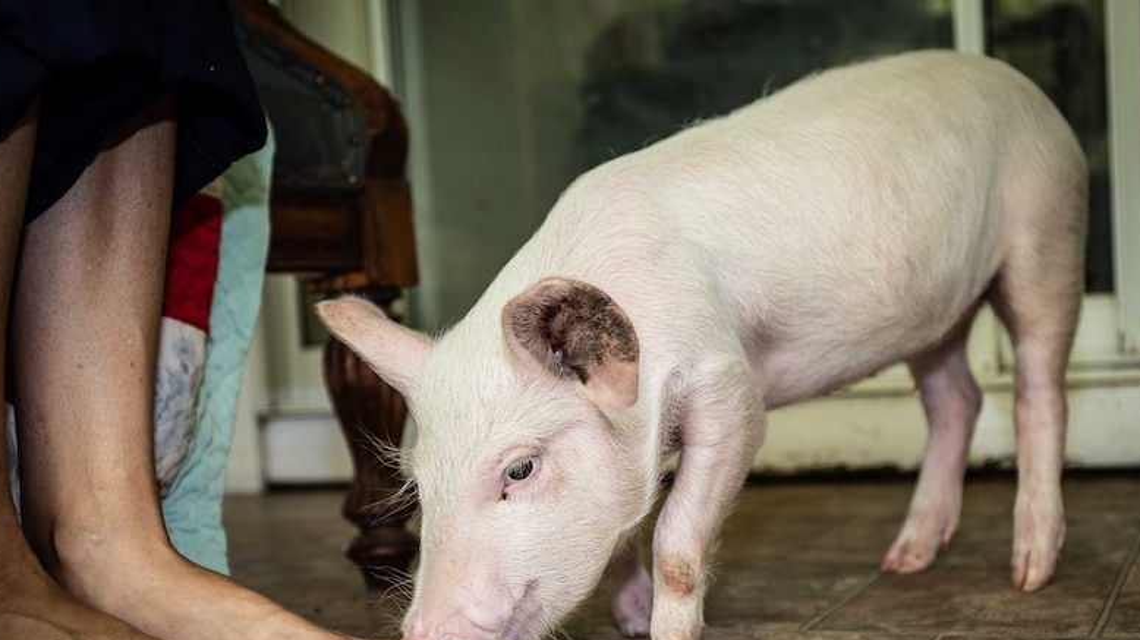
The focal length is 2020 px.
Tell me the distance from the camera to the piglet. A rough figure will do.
Depth: 109 centimetres.

